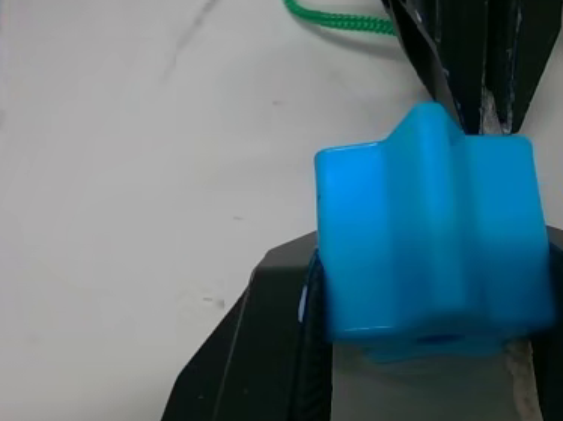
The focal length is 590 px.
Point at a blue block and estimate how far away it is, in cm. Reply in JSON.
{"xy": [429, 242], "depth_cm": 7.0}
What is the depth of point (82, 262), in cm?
10.4
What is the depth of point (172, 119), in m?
0.114
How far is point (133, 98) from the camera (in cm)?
11.6
